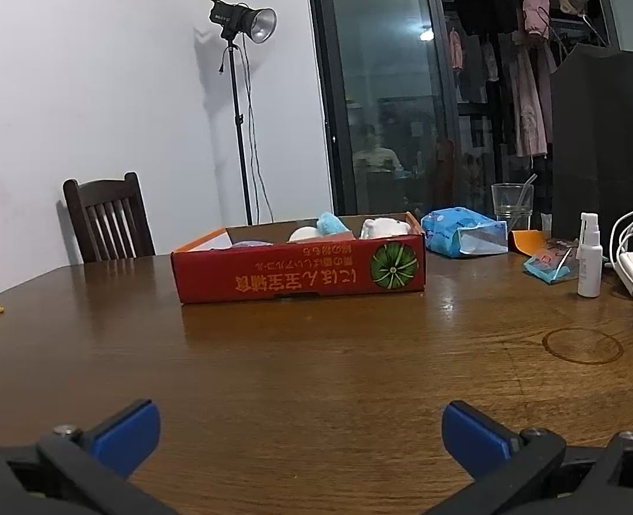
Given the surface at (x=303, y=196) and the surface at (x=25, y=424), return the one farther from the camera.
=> surface at (x=303, y=196)
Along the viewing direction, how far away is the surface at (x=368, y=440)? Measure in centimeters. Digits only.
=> 24.0
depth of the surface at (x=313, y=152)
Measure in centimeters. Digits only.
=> 208.9
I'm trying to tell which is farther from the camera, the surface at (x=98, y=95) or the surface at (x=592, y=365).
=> surface at (x=98, y=95)
